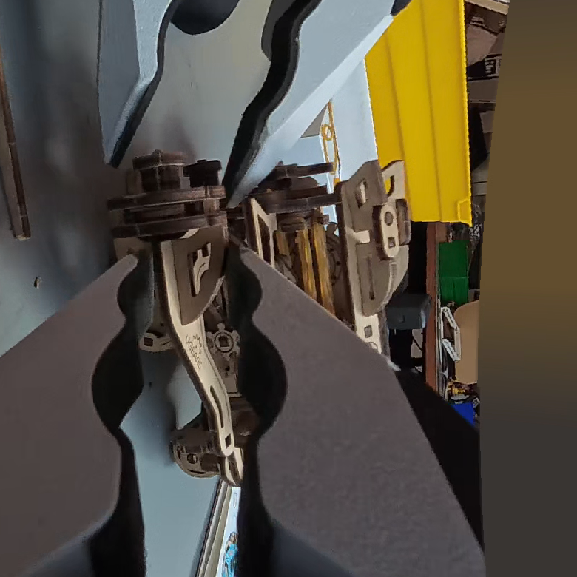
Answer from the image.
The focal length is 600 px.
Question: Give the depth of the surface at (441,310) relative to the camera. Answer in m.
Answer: Approximately 2.288m.

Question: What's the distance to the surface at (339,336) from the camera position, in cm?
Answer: 10.6cm or so.

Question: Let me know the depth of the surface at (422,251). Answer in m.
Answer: 2.495m or so.

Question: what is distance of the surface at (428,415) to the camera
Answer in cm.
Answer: I'd say 9.0cm.

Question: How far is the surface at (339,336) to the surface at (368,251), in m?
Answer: roughly 0.066m

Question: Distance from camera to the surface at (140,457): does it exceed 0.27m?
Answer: no

